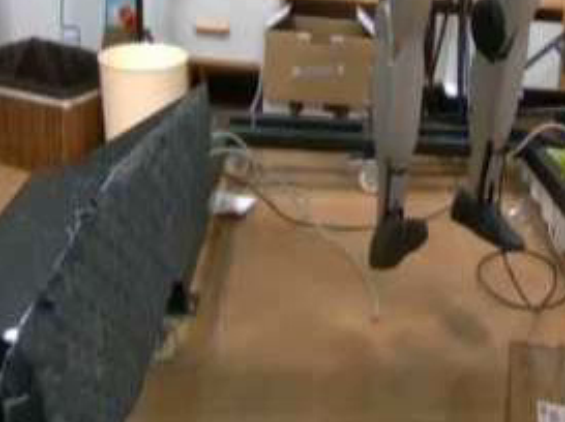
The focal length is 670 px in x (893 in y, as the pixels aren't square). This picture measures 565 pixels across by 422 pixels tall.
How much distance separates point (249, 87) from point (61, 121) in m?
0.718

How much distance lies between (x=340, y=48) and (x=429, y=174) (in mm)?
422

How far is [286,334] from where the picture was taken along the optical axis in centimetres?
145.2

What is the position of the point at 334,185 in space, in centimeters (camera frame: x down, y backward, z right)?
(-5.9, -208.0, 16.3)

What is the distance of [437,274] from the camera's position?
1641 millimetres

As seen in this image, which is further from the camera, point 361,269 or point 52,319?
point 361,269

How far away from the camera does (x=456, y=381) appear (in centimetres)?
131.1

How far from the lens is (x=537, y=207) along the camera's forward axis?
194.0 centimetres

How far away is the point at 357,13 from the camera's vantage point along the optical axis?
2.312m

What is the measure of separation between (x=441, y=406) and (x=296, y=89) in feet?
3.686

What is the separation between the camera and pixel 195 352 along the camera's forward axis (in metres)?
1.409

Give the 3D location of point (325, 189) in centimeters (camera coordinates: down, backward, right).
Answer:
(-4.9, -206.0, 13.7)

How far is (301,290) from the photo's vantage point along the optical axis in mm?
1593

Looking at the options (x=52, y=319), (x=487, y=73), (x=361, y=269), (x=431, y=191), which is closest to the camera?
(x=52, y=319)

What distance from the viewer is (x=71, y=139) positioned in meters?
2.032

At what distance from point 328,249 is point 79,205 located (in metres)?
1.667

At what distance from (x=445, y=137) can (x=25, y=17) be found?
1.623m

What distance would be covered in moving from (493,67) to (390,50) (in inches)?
9.38

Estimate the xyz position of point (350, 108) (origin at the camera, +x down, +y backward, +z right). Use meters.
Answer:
(-0.249, -2.191, 0.226)

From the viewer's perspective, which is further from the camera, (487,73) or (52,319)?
(487,73)

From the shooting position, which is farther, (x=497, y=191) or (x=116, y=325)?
(x=497, y=191)

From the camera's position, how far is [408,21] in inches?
44.26

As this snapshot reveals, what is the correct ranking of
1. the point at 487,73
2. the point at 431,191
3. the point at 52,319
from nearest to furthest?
the point at 52,319, the point at 487,73, the point at 431,191
